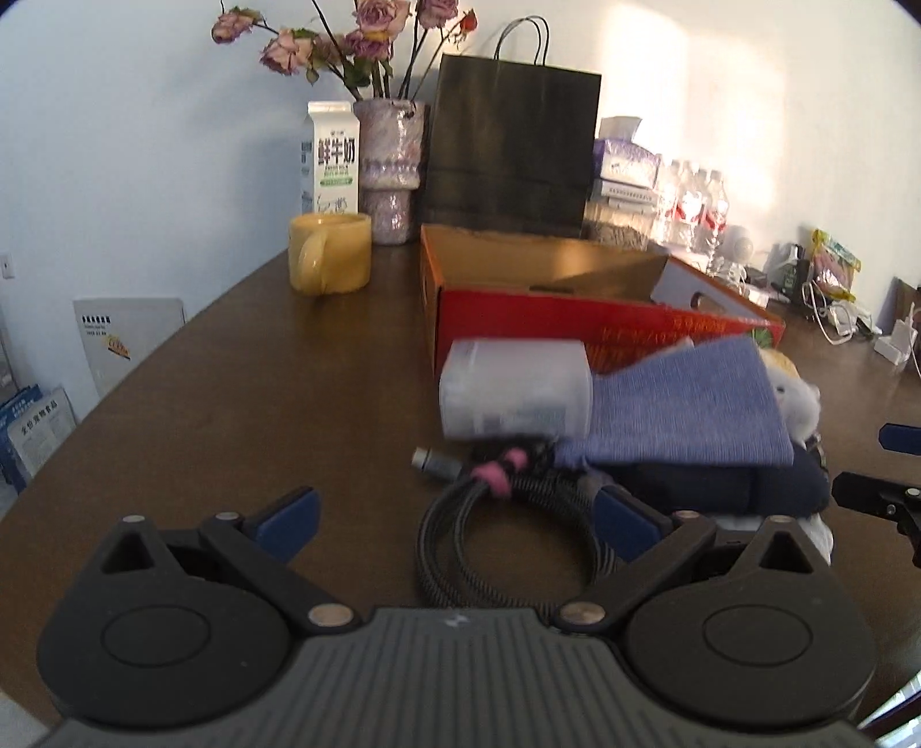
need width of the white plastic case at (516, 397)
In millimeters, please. Around 84 mm, I'd say.
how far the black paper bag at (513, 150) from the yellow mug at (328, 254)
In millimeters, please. Roughly 359 mm.
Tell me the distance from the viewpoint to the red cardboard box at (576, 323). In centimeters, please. Approximately 28.9 cm.
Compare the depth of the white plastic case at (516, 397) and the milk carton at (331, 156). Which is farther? The milk carton is deeper.
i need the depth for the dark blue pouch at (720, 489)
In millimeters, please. 186 mm, roughly.
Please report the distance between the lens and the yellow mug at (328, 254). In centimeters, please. About 42.1 cm.
